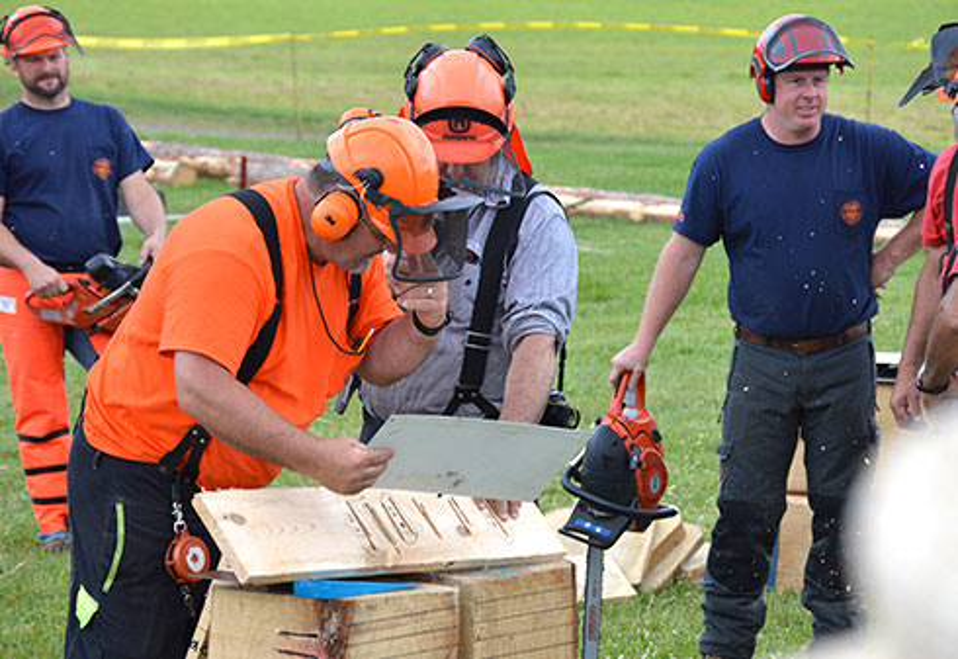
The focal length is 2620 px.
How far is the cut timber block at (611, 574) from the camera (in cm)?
1218.9
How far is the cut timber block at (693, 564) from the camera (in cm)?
1268.9
